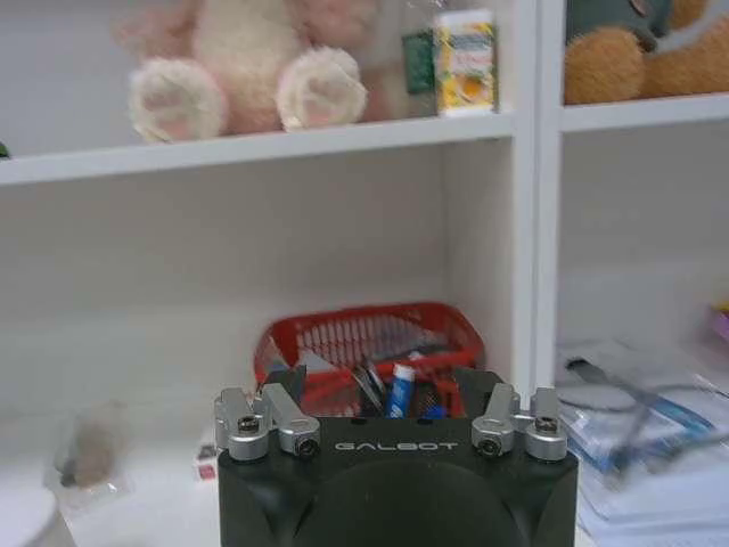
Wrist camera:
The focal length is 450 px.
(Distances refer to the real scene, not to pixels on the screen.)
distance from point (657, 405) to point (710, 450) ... 6.2 cm
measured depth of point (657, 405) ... 48.1 cm
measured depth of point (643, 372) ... 55.3 cm
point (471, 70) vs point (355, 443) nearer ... Point (355, 443)
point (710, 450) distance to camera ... 42.9 cm
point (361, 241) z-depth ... 59.7 cm
